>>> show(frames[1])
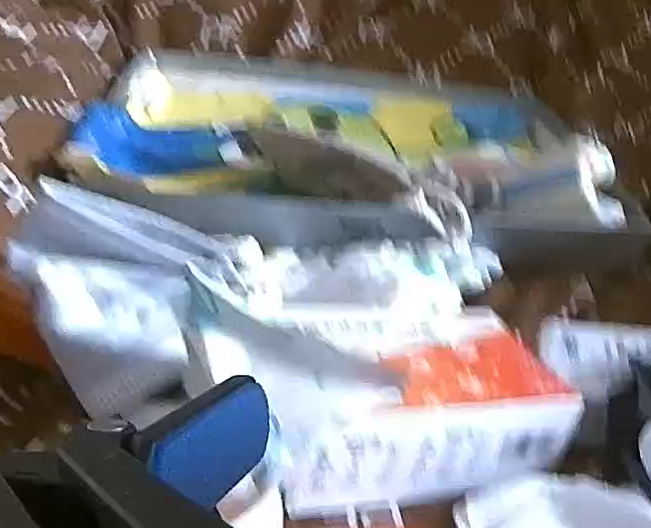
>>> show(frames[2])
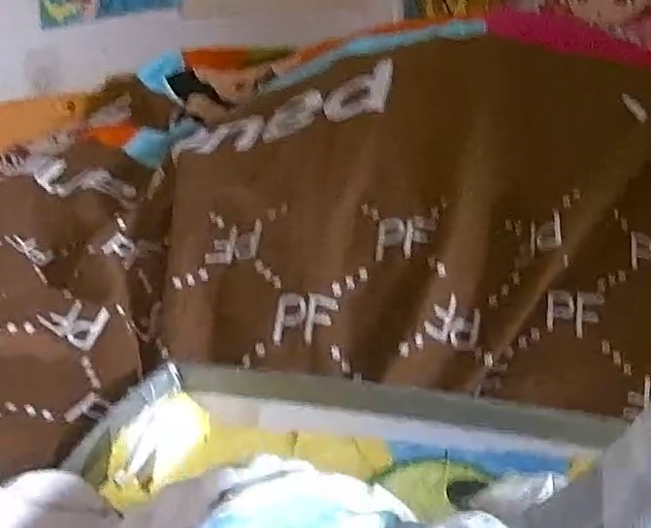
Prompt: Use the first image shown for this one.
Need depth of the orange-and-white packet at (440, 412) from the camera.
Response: 0.270 m

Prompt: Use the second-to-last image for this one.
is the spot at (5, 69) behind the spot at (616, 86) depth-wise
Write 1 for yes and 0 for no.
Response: 0

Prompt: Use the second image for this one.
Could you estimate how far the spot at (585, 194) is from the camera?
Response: 0.421 m

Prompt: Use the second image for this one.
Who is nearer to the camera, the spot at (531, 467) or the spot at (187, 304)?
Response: the spot at (531, 467)

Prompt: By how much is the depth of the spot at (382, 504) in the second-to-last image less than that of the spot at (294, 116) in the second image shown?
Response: 0.274 m

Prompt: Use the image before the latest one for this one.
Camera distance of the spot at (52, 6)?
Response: 0.662 m

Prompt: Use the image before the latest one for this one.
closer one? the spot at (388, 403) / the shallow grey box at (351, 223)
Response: the spot at (388, 403)

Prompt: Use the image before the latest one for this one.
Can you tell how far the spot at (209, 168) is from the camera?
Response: 0.515 m

